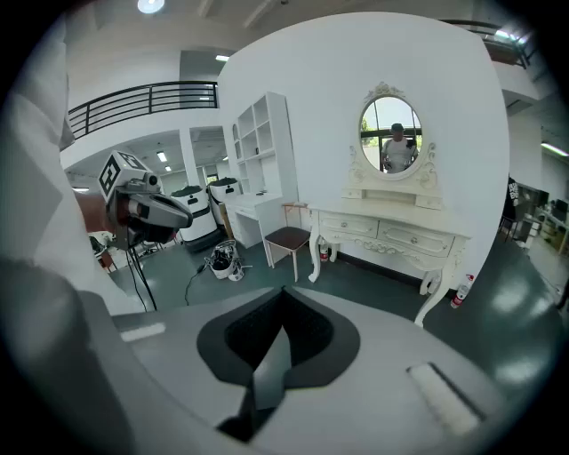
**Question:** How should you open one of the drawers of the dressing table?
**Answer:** Grip its handle gently and pull it straight out, slowly.

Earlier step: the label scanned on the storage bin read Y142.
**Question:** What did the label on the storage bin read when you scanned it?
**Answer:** It read Y142.

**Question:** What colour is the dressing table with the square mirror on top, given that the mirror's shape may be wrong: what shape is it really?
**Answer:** Oval

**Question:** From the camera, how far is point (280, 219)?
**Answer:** 1.65 metres

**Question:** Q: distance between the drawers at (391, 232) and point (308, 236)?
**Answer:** 0.81 metres

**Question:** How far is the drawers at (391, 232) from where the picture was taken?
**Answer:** 0.69 metres

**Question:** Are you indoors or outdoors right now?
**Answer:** Indoors

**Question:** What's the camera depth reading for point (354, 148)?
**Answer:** 1.00 metres

